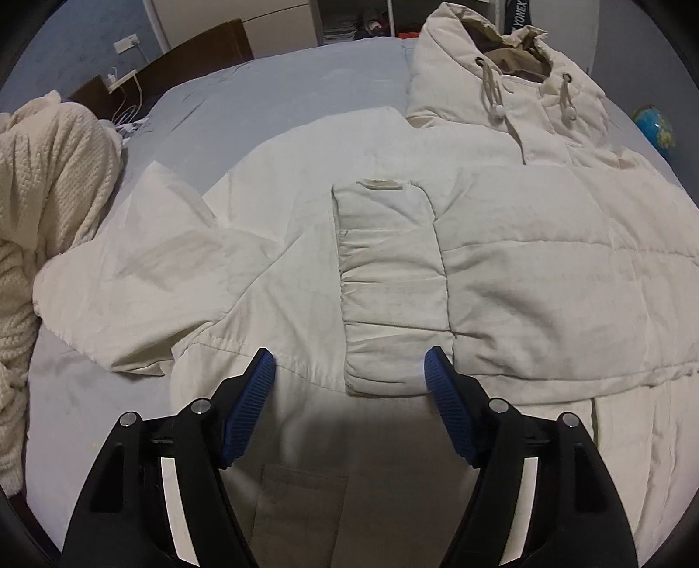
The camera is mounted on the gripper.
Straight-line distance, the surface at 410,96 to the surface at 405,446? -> About 12.1 inches apart.
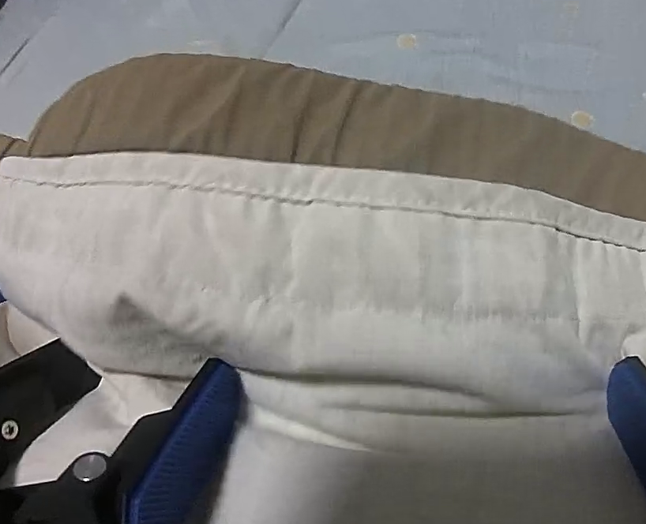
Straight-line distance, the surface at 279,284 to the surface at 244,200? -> About 0.9 inches apart.
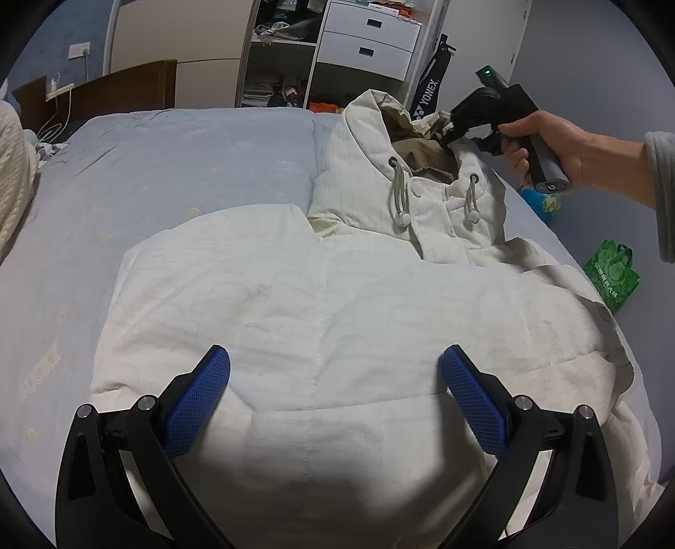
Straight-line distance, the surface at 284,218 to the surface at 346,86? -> About 70.8 inches apart.
